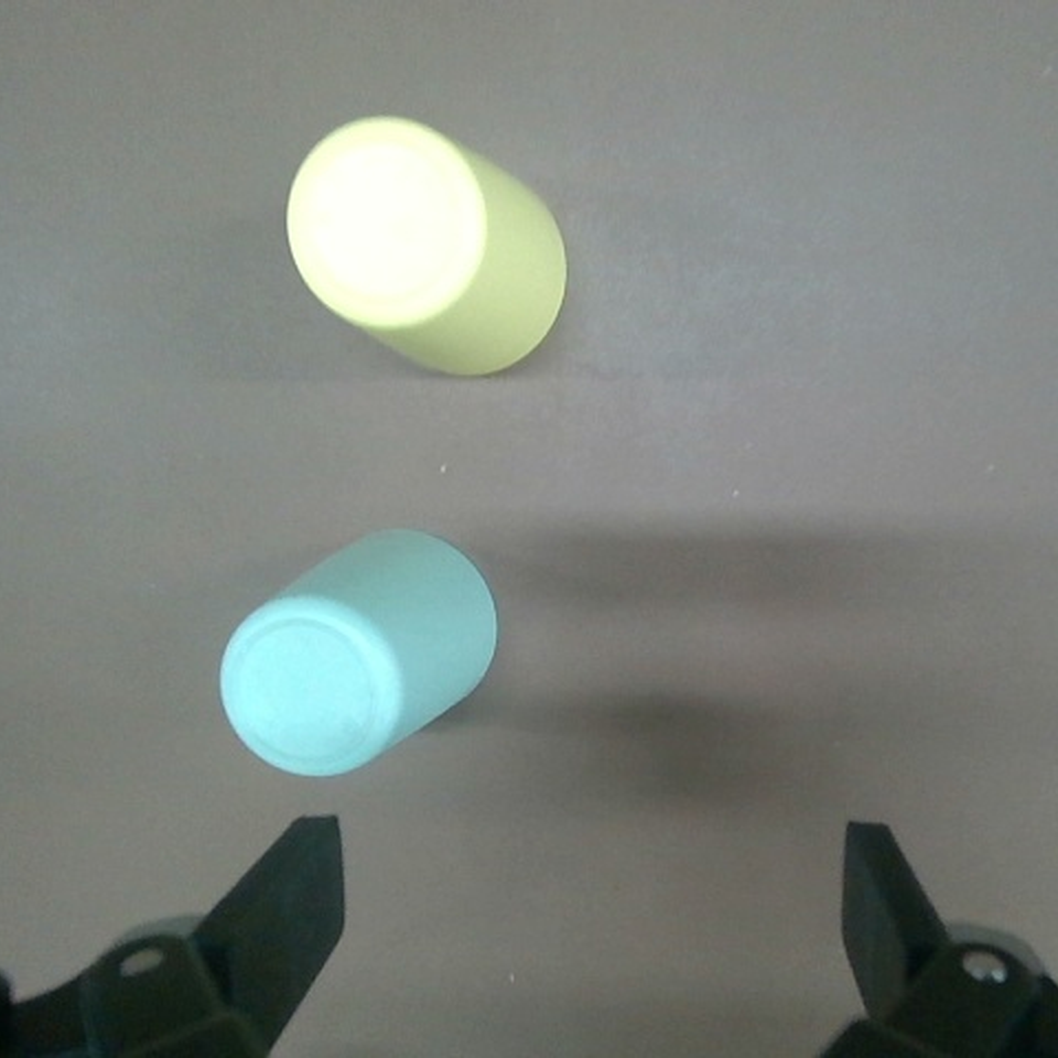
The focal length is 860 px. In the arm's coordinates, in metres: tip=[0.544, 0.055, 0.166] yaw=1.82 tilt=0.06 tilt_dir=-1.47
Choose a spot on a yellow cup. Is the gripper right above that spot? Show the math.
Yellow cup: at (422, 245)
Going straight down, the gripper lands at: (651, 640)
Gap right in the image: about -0.056 m
Gap up in the image: about 0.131 m
Image right, in the arm's axes = (cos(yaw), sin(yaw)) = (cos(1.82), sin(1.82)) = (-0.247, 0.969)
Image up, in the arm's axes = (-sin(yaw), cos(yaw)) = (-0.969, -0.247)
Move = gap right * image right + gap up * image up = -0.056 * (-0.247, 0.969) + 0.131 * (-0.969, -0.247) = (-0.113, -0.087) m
Goal = tip + move = (0.544, 0.055) + (-0.113, -0.087) = (0.431, -0.032) m
Distance to move = sqrt((-0.113)^2 + (-0.087)^2) = 0.143 m
Lined up (within 0.02 m)? 0.143 >= 0.02, so no
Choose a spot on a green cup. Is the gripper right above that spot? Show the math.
Green cup: at (355, 653)
Going straight down, the gripper lands at: (651, 640)
Gap right in the image: about -0.080 m
Gap up in the image: about 0.016 m
Image right, in the arm's axes = (cos(yaw), sin(yaw)) = (cos(1.82), sin(1.82)) = (-0.247, 0.969)
Image up, in the arm's axes = (-sin(yaw), cos(yaw)) = (-0.969, -0.247)
Move = gap right * image right + gap up * image up = -0.080 * (-0.247, 0.969) + 0.016 * (-0.969, -0.247) = (0.004, -0.081) m
Goal = tip + move = (0.544, 0.055) + (0.004, -0.081) = (0.548, -0.026) m
Distance to move = sqrt(0.004^2 + (-0.081)^2) = 0.081 m
Lined up (within 0.02 m)? 0.081 >= 0.02, so no
